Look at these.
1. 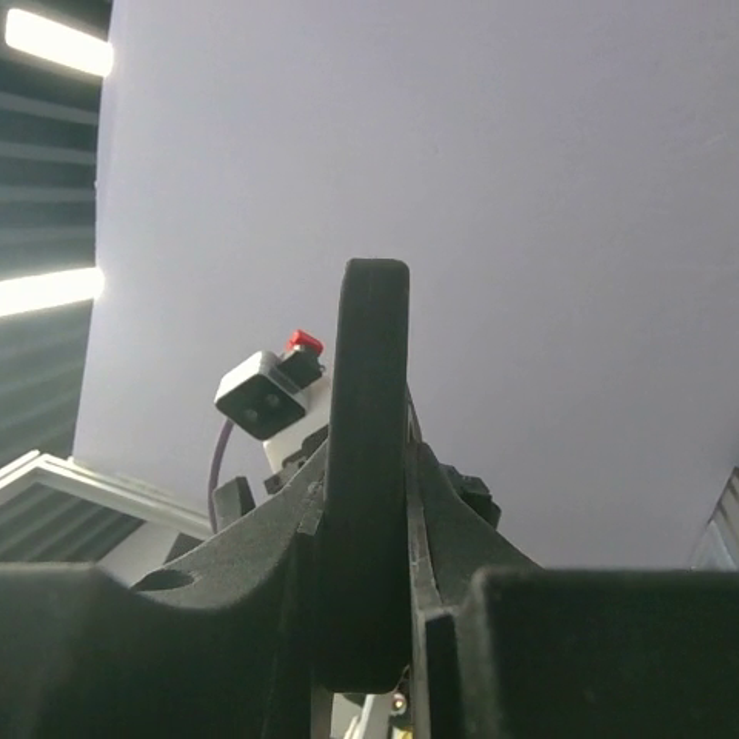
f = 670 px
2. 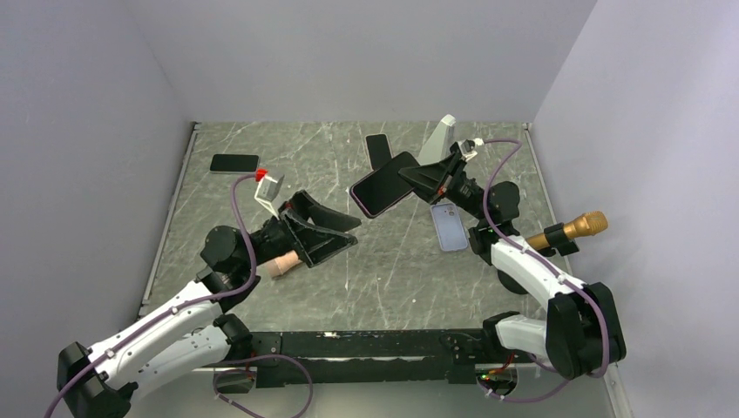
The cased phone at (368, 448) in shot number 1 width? 13 mm, roughly.
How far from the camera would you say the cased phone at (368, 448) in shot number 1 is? Looks like 111 mm.
